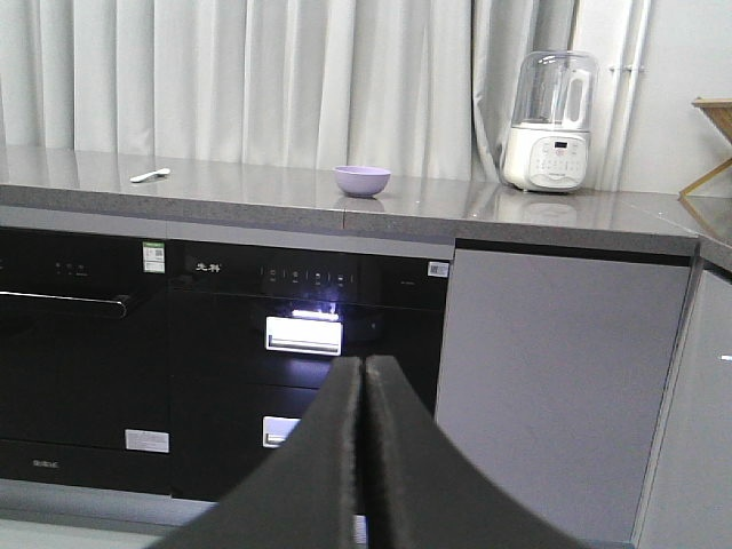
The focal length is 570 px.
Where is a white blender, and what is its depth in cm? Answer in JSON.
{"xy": [547, 145], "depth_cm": 149.1}
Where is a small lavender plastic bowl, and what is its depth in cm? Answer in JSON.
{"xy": [359, 182], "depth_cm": 125.5}
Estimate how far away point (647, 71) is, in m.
1.623
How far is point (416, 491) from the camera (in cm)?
7.1
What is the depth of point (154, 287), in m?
1.218
